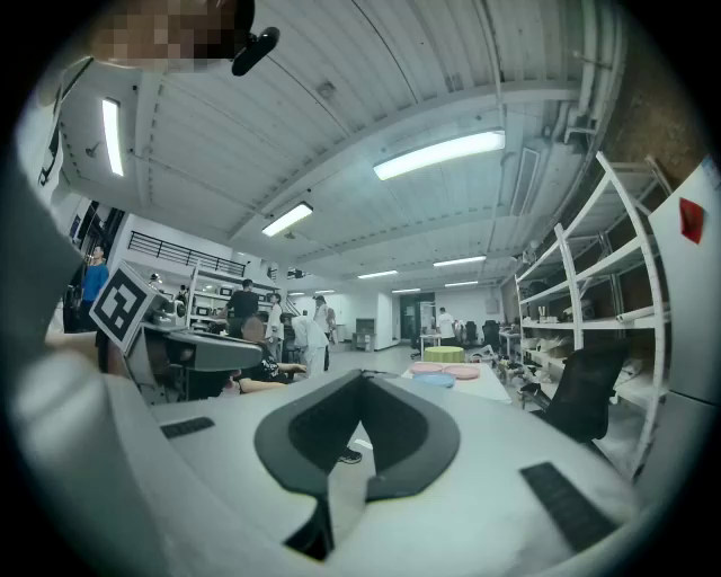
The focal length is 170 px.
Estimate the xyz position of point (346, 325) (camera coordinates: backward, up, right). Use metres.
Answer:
(-6.482, -1.580, -0.545)

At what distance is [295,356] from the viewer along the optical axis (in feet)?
13.93

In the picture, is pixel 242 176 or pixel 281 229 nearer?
pixel 242 176

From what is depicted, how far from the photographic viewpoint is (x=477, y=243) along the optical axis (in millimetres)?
3632

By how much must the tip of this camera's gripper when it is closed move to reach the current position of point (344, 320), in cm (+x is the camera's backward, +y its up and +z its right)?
(-643.8, -136.1, -63.0)

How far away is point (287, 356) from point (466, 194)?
17.363 feet

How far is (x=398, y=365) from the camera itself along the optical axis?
4.39m

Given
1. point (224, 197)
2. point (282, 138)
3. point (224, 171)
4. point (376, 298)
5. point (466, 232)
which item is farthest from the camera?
point (376, 298)

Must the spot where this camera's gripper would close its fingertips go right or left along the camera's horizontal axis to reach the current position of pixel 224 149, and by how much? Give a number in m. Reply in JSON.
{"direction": "left", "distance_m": 1.642}

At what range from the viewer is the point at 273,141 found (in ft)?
4.74

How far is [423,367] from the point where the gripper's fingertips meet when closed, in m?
1.39

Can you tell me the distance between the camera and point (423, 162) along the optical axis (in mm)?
1348

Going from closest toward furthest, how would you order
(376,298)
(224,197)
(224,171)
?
(224,171) < (224,197) < (376,298)

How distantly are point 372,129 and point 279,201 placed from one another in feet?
5.25

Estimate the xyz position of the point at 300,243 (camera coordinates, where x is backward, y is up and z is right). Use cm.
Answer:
(-410.3, 103.1, -152.4)

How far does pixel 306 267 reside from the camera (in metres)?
5.31

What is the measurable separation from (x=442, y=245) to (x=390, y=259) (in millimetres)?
1588

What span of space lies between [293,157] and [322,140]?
0.45 metres

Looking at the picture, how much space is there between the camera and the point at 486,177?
1760 millimetres

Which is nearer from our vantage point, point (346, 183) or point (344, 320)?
point (346, 183)

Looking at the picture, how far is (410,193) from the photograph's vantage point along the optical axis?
7.555 ft

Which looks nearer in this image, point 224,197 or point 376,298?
point 224,197

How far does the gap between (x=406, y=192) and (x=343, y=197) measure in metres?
0.97

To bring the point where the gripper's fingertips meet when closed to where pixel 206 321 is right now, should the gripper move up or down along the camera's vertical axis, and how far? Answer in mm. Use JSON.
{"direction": "down", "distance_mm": 663}

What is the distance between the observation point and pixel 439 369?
116.1 centimetres

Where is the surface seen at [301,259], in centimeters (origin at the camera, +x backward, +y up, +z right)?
(-485.5, 73.9, -175.3)

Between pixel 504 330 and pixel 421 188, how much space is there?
5.26 metres
